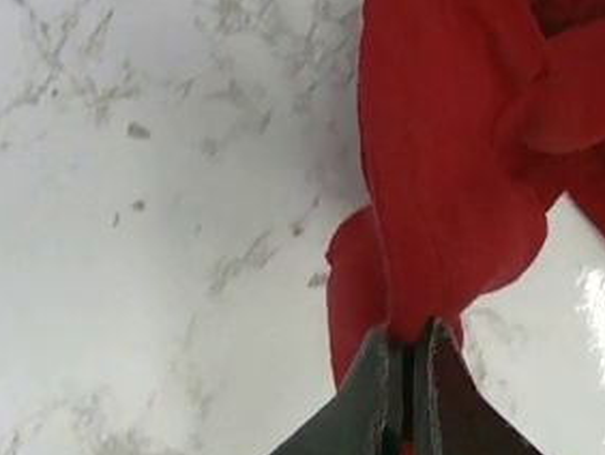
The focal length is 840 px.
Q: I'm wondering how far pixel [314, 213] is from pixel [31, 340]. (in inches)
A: Estimated: 5.3 inches.
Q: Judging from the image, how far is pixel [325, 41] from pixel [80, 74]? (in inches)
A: I get 4.5 inches.
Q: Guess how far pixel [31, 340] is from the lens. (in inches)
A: Estimated at 14.3 inches.
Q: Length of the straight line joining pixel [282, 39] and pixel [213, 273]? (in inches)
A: Best guess: 4.7 inches.
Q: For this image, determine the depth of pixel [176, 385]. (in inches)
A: Somewhere near 14.6 inches.
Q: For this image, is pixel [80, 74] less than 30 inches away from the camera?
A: Yes.
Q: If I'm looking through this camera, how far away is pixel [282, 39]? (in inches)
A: I'd estimate 16.2 inches.
